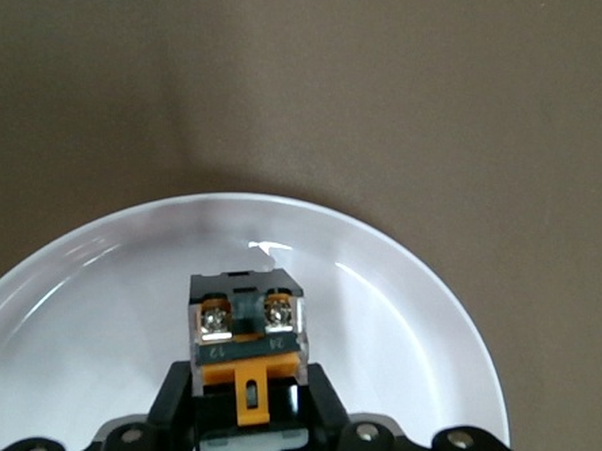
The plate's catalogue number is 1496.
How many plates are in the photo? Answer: There is one plate.
Looking at this photo, what's the depth of the orange switch near (247,339) (mm)? Answer: about 130 mm
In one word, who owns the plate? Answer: Unknown
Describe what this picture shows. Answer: A black gripper holds a small black and orange electrical part with metal screws over a shiny white plate on a brown surface.
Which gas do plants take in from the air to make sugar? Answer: Plants take in carbon dioxide to make sugar.
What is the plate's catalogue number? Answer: The plate's catalogue number is 1496.
